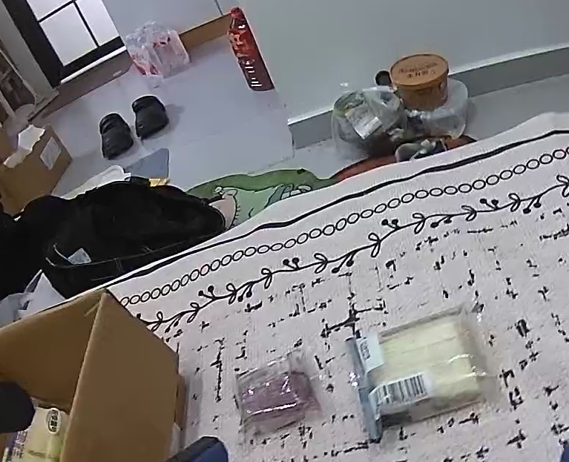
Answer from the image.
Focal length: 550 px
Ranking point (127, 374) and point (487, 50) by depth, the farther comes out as point (487, 50).
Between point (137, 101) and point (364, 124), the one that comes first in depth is point (364, 124).
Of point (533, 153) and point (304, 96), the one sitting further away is point (304, 96).
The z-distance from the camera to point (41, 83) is 298 cm.
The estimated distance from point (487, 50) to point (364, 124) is 40 cm.
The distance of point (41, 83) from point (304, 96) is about 226 cm.
